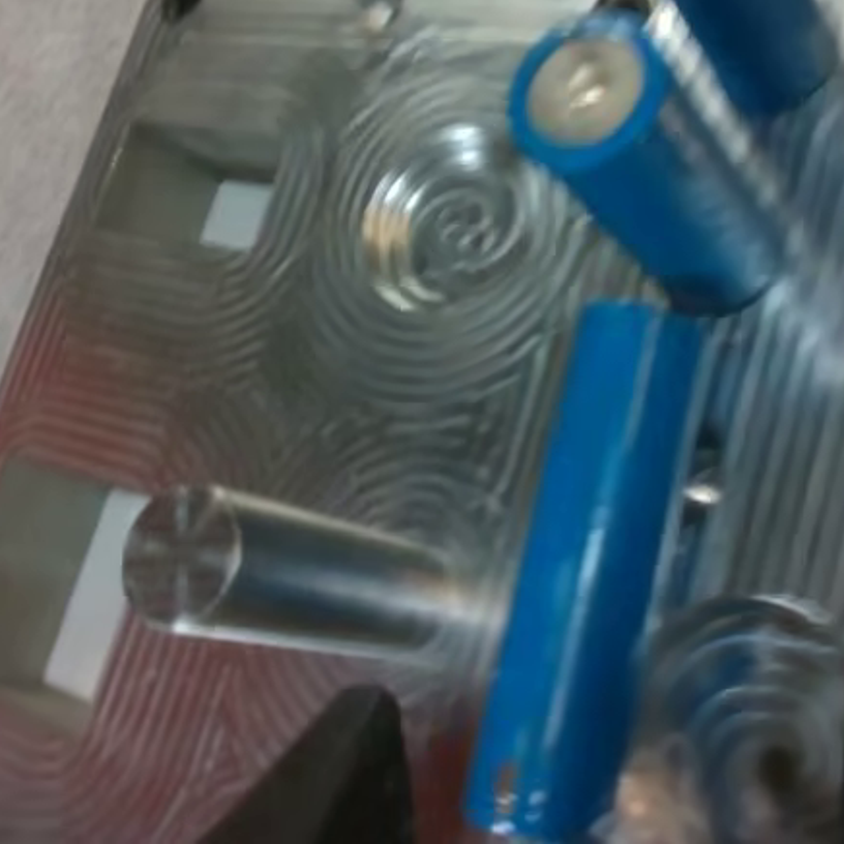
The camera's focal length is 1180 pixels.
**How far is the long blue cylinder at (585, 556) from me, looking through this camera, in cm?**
13.9cm

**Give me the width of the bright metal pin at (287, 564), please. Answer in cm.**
1.7cm

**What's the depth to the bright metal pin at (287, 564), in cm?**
13.6cm

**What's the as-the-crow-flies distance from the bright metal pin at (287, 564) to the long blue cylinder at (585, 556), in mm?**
34mm

